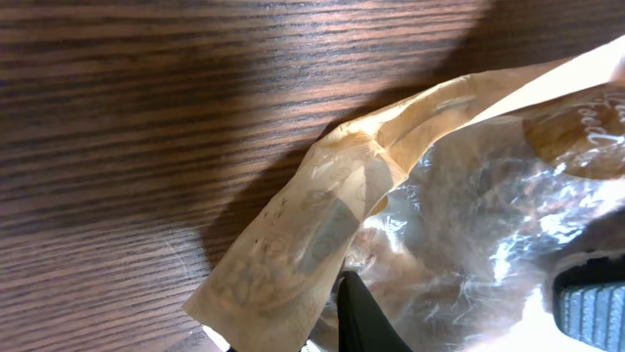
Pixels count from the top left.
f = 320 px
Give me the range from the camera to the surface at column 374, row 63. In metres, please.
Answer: 0.092
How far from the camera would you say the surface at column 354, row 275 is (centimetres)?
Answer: 8.7
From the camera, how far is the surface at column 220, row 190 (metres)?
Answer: 0.095
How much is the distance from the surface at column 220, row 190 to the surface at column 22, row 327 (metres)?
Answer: 0.074
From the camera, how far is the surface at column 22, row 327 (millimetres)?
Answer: 96
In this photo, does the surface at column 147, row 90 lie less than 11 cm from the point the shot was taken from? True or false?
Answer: True.
